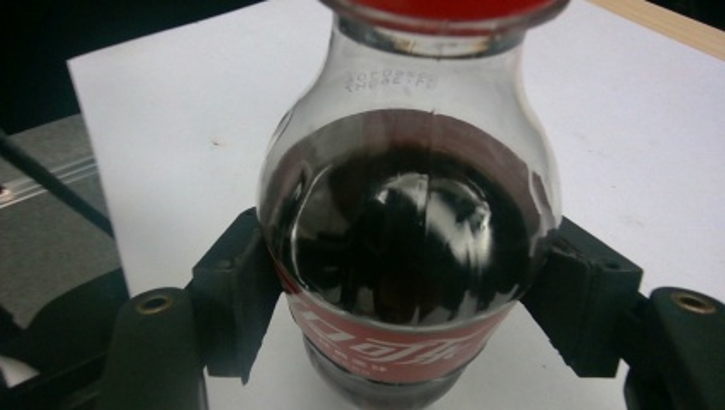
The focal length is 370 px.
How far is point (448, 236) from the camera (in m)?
0.07
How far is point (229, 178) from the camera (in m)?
0.26
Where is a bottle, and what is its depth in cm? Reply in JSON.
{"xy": [409, 212], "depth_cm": 6.8}
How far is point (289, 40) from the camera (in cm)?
37.0
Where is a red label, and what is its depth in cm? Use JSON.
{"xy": [385, 354], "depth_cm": 8.1}
